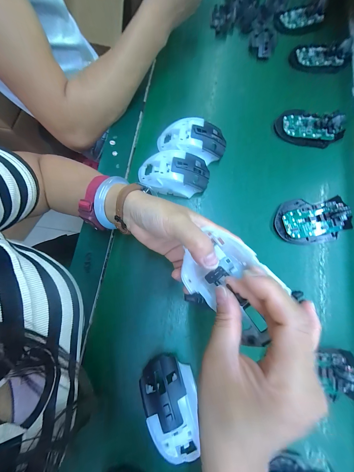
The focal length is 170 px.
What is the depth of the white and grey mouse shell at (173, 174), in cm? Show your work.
Opposite edges: (139, 167), (209, 179)
Physical span ≈ 11.6 cm
Apparent span = √((209 − 139)² + (179 − 167)²) = 71 px
Depth = focal length × physical span / apparent span = 170 × 11.6 / 71 = 27.8 cm
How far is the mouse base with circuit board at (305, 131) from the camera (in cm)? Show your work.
Opposite edges: (273, 126), (345, 131)
Physical span ≈ 12.9 cm
Apparent span = √((345 − 273)² + (131 − 126)²) = 72 px
Depth = focal length × physical span / apparent span = 170 × 12.9 / 72 = 30.5 cm
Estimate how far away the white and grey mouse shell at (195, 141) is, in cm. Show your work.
Opposite edges: (163, 131), (225, 149)
Physical span ≈ 11.1 cm
Apparent span = √((225 − 163)² + (149 − 131)²) = 65 px
Depth = focal length × physical span / apparent span = 170 × 11.1 / 65 = 29.0 cm
